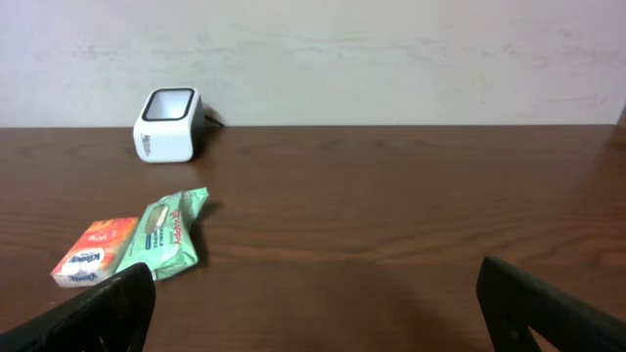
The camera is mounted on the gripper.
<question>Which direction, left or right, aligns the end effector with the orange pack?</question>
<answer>left</answer>
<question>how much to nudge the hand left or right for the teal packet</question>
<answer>5.5 inches to the left</answer>
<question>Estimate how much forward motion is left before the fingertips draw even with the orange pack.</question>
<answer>5.8 inches</answer>
